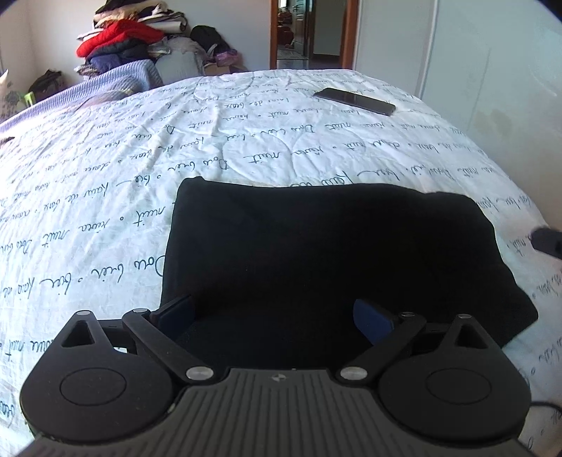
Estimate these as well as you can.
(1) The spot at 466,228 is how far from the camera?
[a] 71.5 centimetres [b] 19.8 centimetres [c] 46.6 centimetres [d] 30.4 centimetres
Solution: b
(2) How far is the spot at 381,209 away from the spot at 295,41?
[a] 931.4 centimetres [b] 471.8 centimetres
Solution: b
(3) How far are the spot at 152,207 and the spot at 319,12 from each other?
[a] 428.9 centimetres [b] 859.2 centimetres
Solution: a
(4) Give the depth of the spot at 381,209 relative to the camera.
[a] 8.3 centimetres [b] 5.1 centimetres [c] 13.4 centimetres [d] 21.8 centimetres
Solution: d
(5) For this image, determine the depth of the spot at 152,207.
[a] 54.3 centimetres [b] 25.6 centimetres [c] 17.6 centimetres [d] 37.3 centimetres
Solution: b
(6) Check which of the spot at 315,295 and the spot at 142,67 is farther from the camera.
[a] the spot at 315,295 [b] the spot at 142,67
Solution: b
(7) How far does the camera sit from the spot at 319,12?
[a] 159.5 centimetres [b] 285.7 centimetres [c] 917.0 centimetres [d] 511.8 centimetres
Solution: b
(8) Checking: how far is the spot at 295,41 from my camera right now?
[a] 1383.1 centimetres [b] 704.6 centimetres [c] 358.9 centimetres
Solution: c
